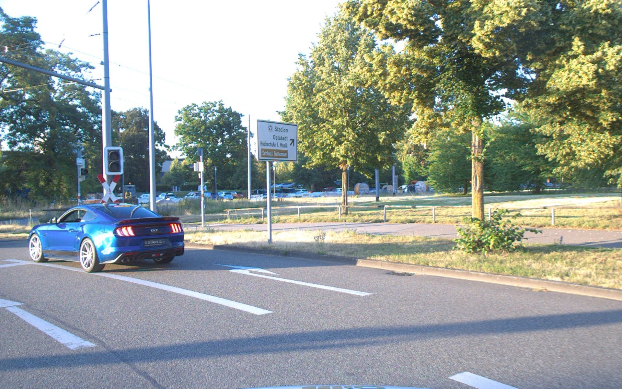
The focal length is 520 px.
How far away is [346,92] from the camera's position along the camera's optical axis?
2309 centimetres

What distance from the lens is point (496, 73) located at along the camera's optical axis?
12262mm

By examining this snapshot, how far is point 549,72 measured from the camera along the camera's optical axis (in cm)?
1133

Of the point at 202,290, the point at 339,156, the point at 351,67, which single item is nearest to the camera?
the point at 202,290

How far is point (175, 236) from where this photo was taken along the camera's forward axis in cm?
1053

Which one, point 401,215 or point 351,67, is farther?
point 401,215

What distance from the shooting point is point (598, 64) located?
10.1m

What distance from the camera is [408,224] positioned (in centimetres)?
1998

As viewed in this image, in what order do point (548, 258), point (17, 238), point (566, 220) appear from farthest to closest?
point (17, 238)
point (566, 220)
point (548, 258)

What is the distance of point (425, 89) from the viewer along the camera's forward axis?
44.7ft

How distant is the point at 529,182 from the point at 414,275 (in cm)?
4299

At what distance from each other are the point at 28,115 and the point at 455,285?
43540 mm

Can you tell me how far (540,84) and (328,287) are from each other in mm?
7790

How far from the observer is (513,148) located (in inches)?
1917

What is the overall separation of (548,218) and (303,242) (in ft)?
31.9

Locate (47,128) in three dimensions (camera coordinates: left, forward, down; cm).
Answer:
(2159, 4211, -484)

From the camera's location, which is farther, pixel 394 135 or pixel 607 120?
pixel 394 135

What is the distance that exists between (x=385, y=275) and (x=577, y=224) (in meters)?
9.87

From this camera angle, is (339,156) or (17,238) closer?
(17,238)

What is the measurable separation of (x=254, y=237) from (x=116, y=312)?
8.98 metres

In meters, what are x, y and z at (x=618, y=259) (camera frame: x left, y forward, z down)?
(-5.94, 10.29, 1.28)

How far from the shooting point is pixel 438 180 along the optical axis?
56.0 m

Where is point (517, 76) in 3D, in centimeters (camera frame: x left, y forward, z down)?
(-541, 1407, -296)
